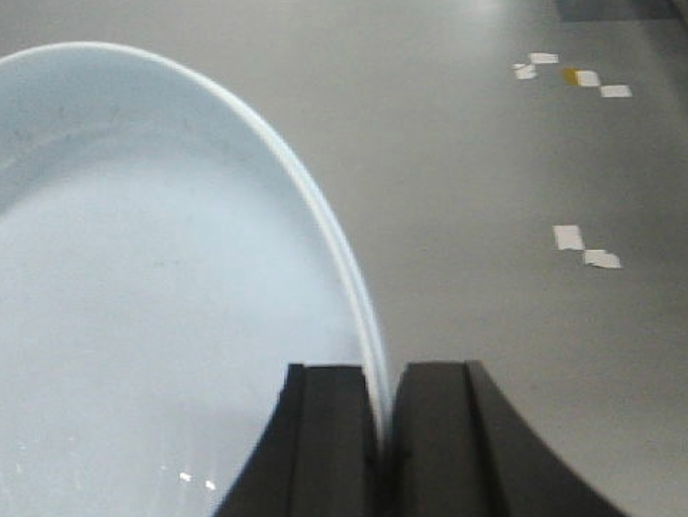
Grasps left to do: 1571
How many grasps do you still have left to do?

I have 1571 grasps left to do.

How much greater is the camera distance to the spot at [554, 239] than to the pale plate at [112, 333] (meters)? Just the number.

1.26

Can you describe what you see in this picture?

A large, pale, round dish fills the left side of the view, with dark gripper fingers at the bottom and a grey surface behind it that has a few small light patches on it.

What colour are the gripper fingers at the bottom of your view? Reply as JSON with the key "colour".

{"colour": "black"}

